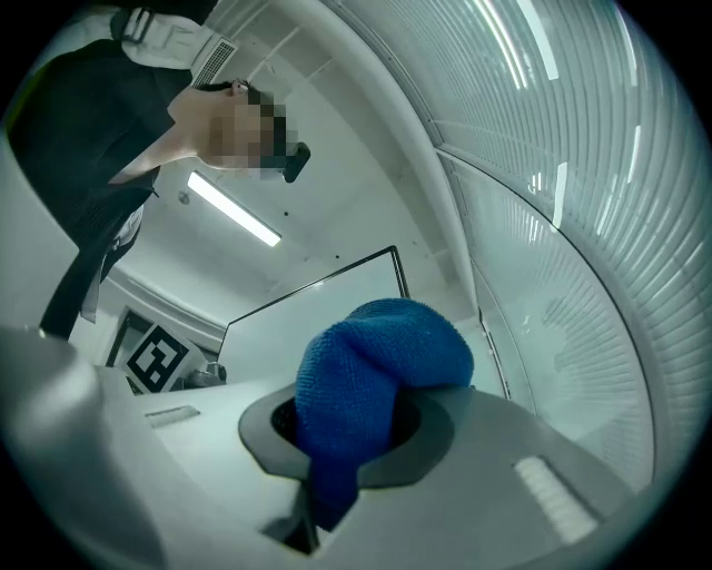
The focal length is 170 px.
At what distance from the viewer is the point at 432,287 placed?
3.228 metres

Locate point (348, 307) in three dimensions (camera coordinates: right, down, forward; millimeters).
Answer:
(-23, 84, 494)

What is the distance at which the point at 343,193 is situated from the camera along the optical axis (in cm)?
182.7

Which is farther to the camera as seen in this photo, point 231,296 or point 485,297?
point 231,296

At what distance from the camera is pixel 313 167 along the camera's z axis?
1575mm

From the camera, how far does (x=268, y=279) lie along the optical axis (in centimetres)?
274.4

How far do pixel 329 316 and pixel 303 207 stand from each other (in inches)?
71.16

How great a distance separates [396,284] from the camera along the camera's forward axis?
17.08 inches

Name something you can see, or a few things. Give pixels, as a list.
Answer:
- blue cloth [379,379]

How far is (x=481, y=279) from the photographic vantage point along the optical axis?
52.97 inches

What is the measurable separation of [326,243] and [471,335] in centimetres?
268.7

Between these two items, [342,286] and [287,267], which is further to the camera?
[287,267]

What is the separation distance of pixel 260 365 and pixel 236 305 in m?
2.183

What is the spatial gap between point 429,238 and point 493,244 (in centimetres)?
167.4

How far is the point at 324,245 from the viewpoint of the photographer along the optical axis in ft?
7.744

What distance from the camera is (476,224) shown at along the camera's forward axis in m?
0.873

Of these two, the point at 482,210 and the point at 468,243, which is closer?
the point at 482,210

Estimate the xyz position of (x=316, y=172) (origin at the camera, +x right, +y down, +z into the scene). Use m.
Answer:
(-0.433, -1.169, 1.614)
